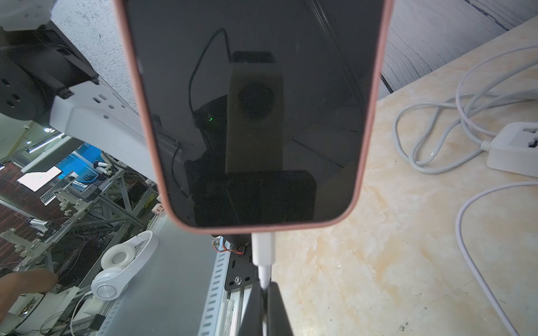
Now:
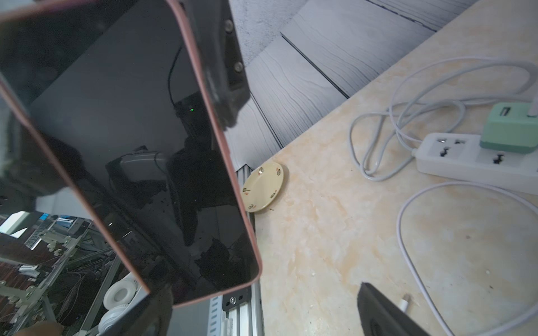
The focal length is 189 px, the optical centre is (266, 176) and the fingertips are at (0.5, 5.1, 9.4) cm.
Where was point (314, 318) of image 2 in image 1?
[336, 315]
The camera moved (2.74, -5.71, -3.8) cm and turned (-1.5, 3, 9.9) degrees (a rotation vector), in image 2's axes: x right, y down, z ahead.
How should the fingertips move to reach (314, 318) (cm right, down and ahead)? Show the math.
In image 1: (336, 315)
Lens distortion: small
With the camera's turn undone = (336, 315) rotated by (1.5, -3, -9.9) degrees = (345, 292)
Disparity in x = 345 - 314 = 31 px
Pixels from centre = 345 - 266 = 79 px
Depth = (focal length · move right - pixels from centre · move ahead) / disparity = (189 · 2.74 - 79 · (-3.8)) / 31 = (517.86 - (-300.2)) / 31 = 818.06 / 31 = 26.4 cm
Right of the camera ≈ 6.7 cm
Down from the camera ≈ 18.4 cm
Offset = (right, down, depth) - fingertips = (6.7, 18.4, 26.4) - (0.5, 5.1, 9.4) = (6.2, 13.3, 17.0) cm
Between the fingers? no
